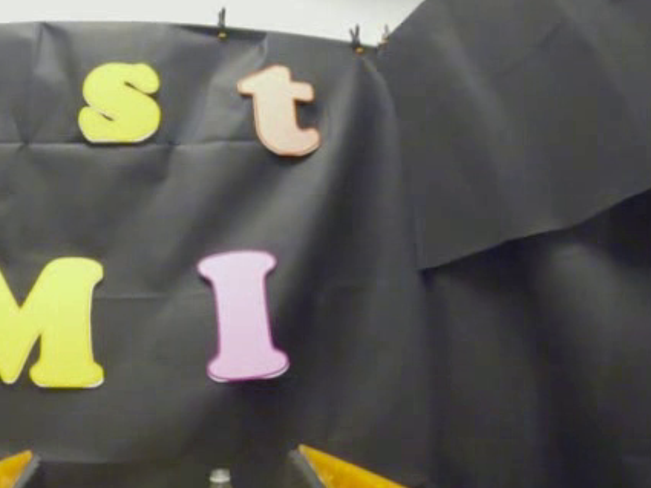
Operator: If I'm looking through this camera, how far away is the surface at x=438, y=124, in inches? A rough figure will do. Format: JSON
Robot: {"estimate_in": 46}
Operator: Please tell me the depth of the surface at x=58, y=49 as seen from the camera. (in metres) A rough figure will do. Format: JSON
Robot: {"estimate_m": 1.07}
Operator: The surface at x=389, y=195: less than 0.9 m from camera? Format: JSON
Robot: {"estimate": false}
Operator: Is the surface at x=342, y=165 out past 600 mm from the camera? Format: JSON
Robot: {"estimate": true}
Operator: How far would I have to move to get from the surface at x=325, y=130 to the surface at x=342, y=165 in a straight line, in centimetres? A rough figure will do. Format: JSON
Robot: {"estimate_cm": 13}
